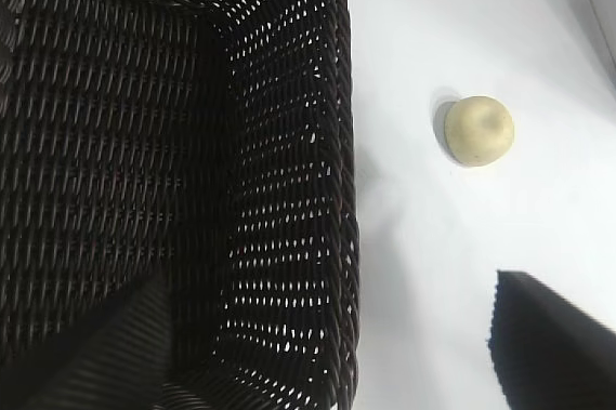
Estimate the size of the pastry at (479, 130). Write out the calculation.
True span ≈ 7.8 cm
Edge pixels: (479, 96), (479, 166)
Span in pixels = 166 - 96 = 70 px
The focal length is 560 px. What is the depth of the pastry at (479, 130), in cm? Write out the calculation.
Depth = focal length × true span / span in pixels = 560 × 7.8 / 70 = 62.4 cm
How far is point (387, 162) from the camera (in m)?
0.554
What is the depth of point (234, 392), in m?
0.309
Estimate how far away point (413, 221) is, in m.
0.549
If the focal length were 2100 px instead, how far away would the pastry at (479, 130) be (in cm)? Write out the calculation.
Depth = focal length × true span / span in pixels = 2100 × 7.8 / 70 = 234.0 cm
